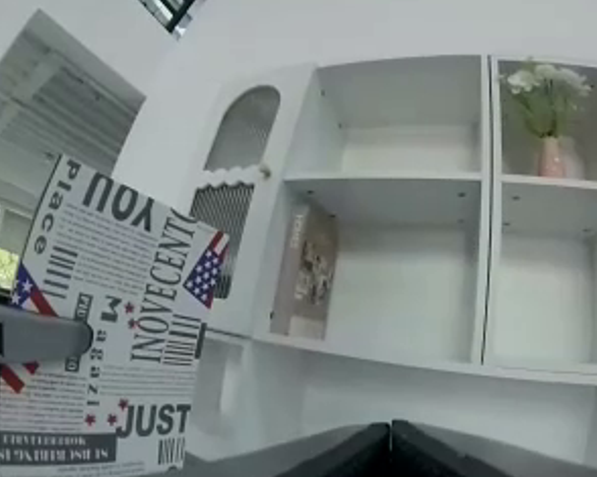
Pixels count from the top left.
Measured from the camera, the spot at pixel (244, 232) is 24.2 inches away.
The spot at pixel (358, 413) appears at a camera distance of 24.1 inches.
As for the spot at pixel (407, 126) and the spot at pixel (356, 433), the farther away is the spot at pixel (407, 126).
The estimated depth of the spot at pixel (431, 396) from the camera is 21.6 inches.
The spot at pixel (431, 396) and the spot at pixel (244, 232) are 20.2 inches apart.
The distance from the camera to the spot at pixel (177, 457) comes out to 10.3 inches.
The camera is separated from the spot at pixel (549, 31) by 25.4 inches.
